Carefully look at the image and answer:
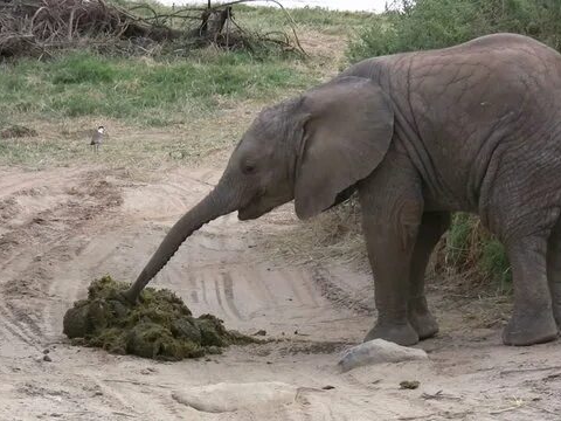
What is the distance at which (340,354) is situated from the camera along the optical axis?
15.8 metres

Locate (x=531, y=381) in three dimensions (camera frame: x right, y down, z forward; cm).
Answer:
(126, 86, 1322)

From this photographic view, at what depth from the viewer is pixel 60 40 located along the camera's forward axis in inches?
1684

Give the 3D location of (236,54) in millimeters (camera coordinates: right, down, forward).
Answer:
(-709, -2524, 42436)

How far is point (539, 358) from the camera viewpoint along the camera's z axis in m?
14.3

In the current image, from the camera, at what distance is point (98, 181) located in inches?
1083

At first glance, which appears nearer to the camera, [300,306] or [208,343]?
[208,343]

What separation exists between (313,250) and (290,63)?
20576 millimetres

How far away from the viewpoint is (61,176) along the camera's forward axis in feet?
92.8

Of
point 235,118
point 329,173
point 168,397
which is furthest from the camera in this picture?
point 235,118

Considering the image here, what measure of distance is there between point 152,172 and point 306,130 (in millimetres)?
12890

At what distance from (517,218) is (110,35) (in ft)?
95.0

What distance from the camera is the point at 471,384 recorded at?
1340cm

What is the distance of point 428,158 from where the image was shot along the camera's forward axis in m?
15.7

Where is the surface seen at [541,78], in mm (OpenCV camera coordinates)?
(1498, -754, 15042)

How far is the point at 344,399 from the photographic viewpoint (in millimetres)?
13087

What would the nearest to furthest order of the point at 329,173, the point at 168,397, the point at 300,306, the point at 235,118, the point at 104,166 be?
1. the point at 168,397
2. the point at 329,173
3. the point at 300,306
4. the point at 104,166
5. the point at 235,118

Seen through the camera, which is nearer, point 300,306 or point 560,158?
point 560,158

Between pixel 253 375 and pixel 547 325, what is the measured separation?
69.8 inches

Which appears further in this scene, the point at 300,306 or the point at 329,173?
the point at 300,306

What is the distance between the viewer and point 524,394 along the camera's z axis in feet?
41.8

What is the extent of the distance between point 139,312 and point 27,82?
2203 centimetres

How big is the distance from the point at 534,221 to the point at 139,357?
2.49 m
